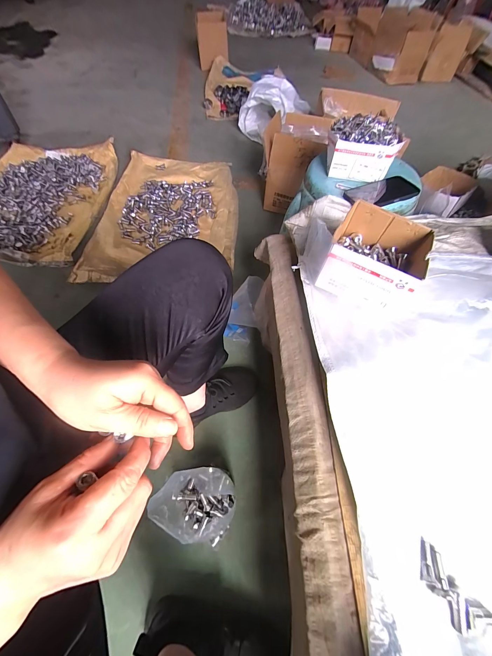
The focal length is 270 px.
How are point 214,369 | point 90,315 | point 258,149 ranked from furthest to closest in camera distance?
point 258,149 > point 214,369 > point 90,315

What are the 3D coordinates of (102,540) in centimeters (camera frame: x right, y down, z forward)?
(-9.0, 13.3, 16.9)

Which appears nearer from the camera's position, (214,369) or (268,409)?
(214,369)

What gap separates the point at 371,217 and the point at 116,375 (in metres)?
0.452

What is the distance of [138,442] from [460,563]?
357mm

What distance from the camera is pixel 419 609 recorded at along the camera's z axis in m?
0.254

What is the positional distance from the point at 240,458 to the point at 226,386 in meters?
0.165

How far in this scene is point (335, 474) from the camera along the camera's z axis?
0.327 metres

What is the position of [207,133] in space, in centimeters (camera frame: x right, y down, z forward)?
(-22.6, -113.6, 157.2)

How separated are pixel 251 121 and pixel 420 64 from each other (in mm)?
1269

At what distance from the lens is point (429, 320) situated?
390 mm

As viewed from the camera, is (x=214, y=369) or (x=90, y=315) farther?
(x=214, y=369)

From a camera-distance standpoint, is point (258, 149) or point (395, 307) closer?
point (395, 307)

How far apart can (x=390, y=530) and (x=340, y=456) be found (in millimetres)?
82

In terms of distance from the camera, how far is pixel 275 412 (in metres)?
0.651

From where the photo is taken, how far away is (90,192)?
1159 millimetres

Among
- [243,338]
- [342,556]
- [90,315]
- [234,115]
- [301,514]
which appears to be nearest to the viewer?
[342,556]

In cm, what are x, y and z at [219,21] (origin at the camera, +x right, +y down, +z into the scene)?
(-18.8, -220.8, 193.8)

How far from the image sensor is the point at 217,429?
0.642m

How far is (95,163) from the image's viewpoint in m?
1.263

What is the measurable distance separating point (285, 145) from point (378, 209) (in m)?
0.637

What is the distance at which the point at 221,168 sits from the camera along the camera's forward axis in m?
1.267

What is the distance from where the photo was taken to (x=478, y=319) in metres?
0.385
